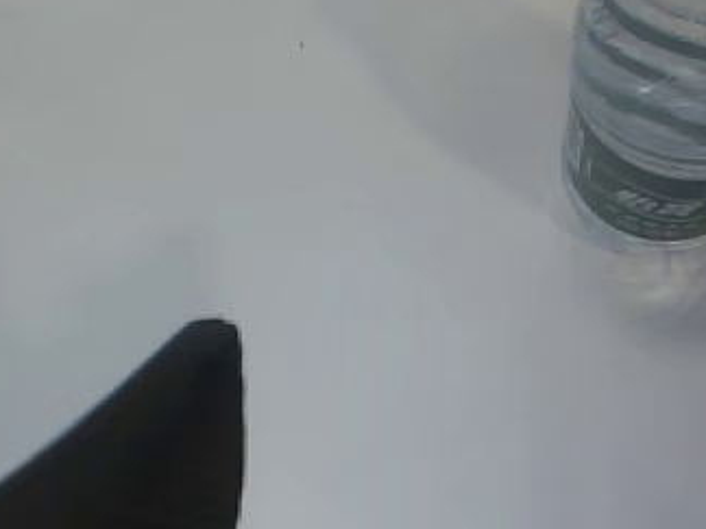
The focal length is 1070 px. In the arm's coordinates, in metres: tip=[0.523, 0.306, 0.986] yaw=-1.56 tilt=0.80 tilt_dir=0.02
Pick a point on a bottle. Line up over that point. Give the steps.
Bottle: pixel (700, 40)
Where the gripper would land: (485, 526)
Offset right in the image: about 0.046 m
Offset up in the image: about 0.089 m
Image right, in the arm's axes = (cos(yaw), sin(yaw)) = (cos(-1.56), sin(-1.56)) = (0.011, -1.000)
Image up, in the arm's axes = (-sin(yaw), cos(yaw)) = (1.000, 0.011)
Move = offset right * image right + offset up * image up = 0.046 * (0.011, -1.000) + 0.089 * (1.000, 0.011) = (0.090, -0.045) m
Goal = tip + move = (0.523, 0.306) + (0.090, -0.045) = (0.613, 0.261) m
Length of the move = sqrt(0.090^2 + (-0.045)^2) = 0.101 m
Lined up before moving (within 0.02 m)? 0.101 >= 0.02, so no
